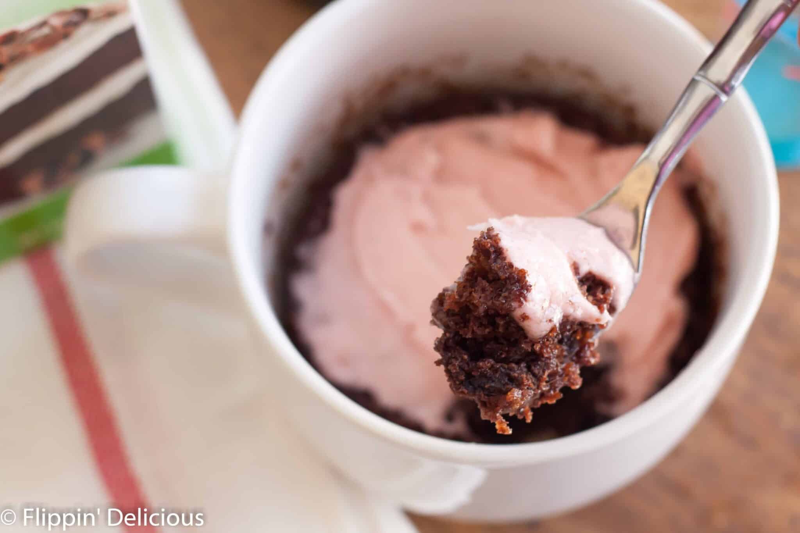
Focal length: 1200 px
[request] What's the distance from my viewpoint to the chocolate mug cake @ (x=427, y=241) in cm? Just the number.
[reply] 21.5
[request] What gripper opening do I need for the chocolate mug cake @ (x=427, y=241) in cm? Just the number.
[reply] 7.8
